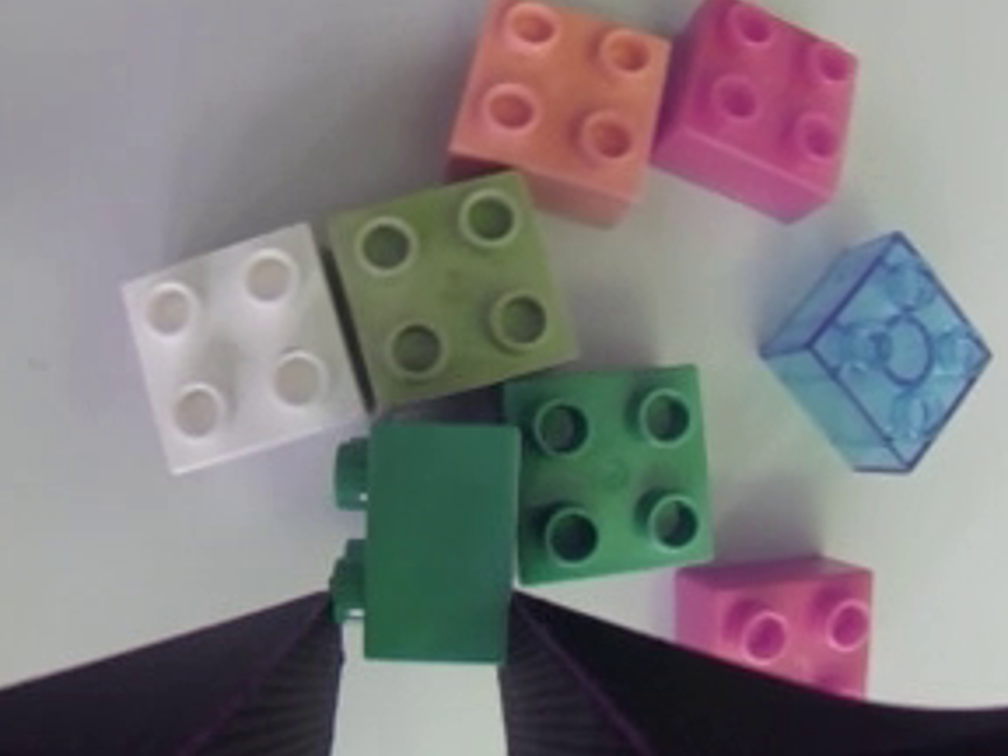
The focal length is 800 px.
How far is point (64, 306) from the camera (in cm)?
13.6
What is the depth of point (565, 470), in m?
0.116
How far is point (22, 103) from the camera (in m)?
0.137
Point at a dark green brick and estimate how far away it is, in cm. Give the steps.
Location: (435, 526)
Edges: (424, 659), (438, 421)
Apparent size = sqrt((438 - 424)^2 + (659 - 421)^2) = 238 px
Real size: about 3.1 cm
Distance = focal length * real size / apparent size = 800 * 3.1 / 238 = 10.4 cm
